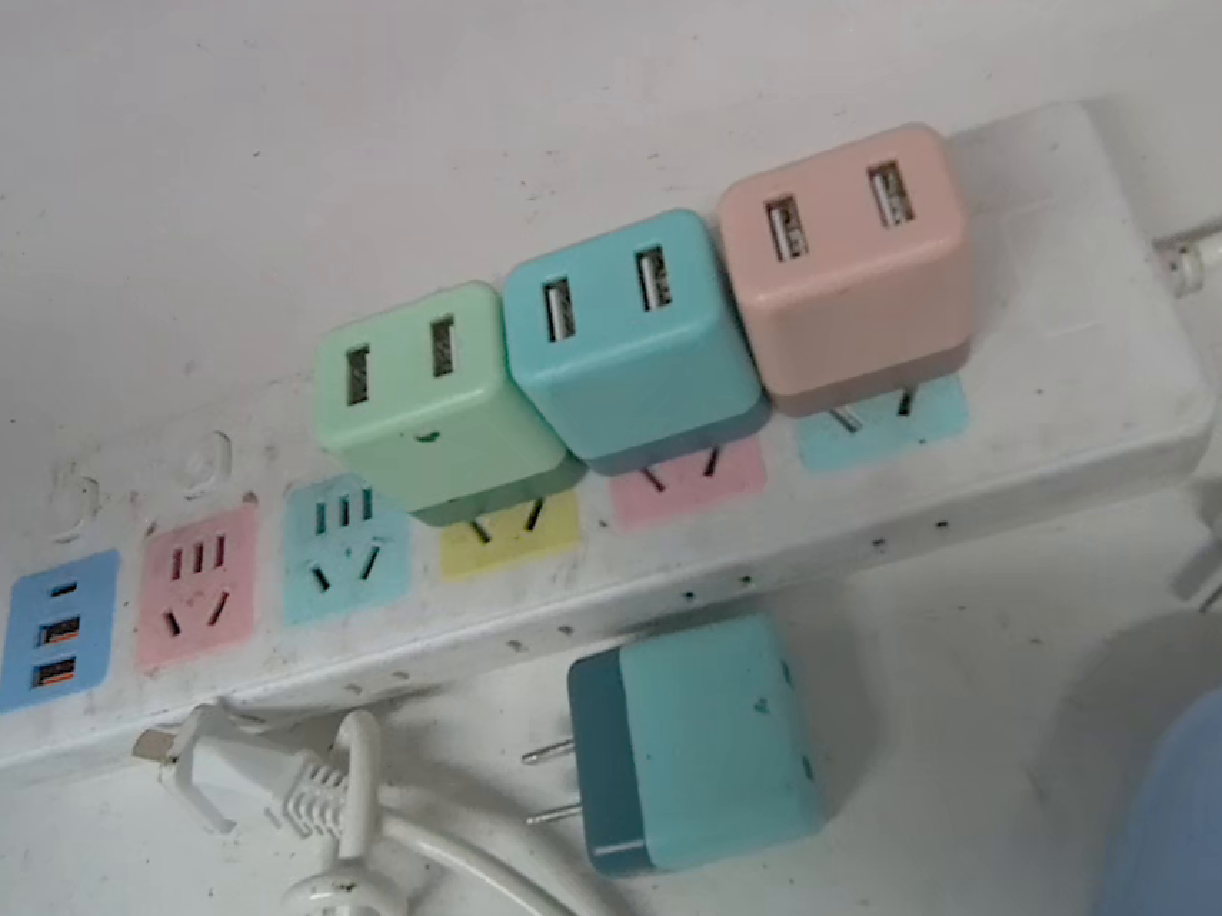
Would a gripper starting at the right edge of the image have more or less risk of hitting the white power strip than one at the left edge?
Answer:
Less.
If the image were rotated 90 degrees clockwise, would the blue socket block seen at (619,317) be above or below the white power strip?
Answer:
Below.
Treating the image as a 2D array with row 0 at the bottom, is the teal plug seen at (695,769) in a higher-numbered row than the white power strip?
Answer:
No.
